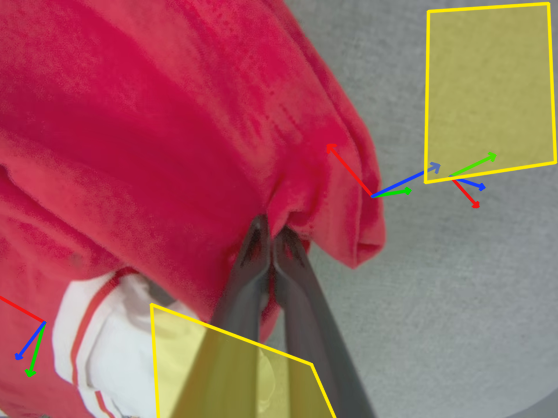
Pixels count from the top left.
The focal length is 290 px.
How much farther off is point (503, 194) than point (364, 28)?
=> around 3.5 centimetres
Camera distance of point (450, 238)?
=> around 13.9 centimetres
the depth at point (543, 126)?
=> around 12.1 centimetres
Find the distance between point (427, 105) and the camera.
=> around 11.1 centimetres
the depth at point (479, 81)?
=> around 11.0 centimetres
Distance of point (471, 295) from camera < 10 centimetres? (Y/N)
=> N
